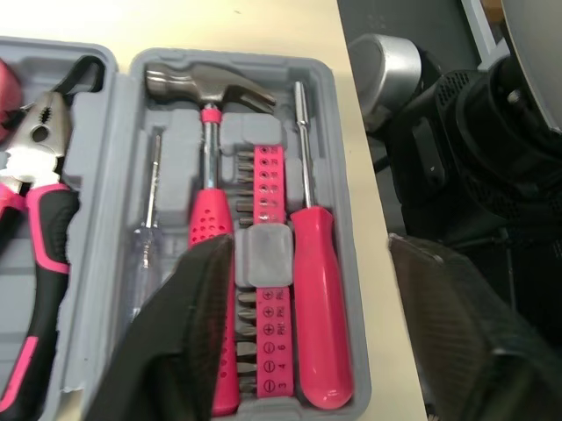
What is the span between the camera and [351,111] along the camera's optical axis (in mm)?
225

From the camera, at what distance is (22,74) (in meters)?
0.194

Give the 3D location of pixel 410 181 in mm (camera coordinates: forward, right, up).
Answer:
(287, 107, 25)

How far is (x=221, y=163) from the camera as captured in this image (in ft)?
0.622

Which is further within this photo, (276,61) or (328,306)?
(276,61)

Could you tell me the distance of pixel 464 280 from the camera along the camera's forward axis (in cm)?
6.9

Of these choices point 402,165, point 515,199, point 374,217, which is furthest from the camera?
point 402,165

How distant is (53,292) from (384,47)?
33.0cm

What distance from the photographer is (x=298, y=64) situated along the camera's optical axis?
210 millimetres

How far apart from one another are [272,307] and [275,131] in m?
0.096

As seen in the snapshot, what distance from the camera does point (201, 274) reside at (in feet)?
0.249

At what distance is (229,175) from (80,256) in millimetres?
82

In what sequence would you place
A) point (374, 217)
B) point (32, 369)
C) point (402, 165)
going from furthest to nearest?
point (402, 165)
point (374, 217)
point (32, 369)

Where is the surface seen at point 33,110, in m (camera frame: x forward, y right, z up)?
(0.179, -0.132, 0.054)

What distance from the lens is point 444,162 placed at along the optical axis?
0.247m

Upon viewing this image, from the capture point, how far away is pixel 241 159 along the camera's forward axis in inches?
7.51

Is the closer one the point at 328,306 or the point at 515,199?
the point at 328,306

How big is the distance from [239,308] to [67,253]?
8.3cm

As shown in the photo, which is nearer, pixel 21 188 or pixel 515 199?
pixel 21 188

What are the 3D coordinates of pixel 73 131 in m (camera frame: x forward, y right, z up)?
(0.181, -0.112, 0.043)

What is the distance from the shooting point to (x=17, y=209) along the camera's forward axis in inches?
6.32

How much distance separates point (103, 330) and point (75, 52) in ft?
0.511

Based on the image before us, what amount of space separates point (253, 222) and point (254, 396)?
81 millimetres
